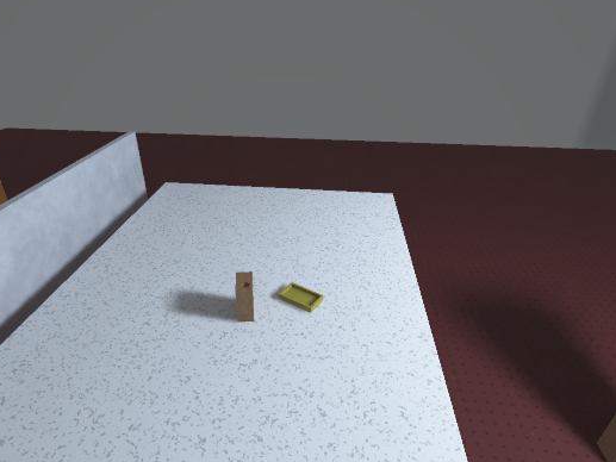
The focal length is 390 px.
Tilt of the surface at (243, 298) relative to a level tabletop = 90 deg
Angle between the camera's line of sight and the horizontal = 29 deg
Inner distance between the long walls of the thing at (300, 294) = 4.1cm
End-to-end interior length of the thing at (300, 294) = 7.2cm
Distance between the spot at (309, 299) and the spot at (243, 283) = 15.2cm
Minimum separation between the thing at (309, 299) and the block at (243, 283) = 5.2cm
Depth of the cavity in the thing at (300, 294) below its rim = 0.8cm
